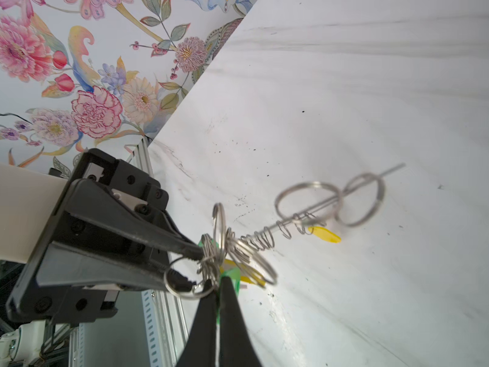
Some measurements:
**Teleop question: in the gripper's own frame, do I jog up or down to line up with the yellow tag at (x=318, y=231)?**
down

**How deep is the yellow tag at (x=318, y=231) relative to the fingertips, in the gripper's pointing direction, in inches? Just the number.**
6

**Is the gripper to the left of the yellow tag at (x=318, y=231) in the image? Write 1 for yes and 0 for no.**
1

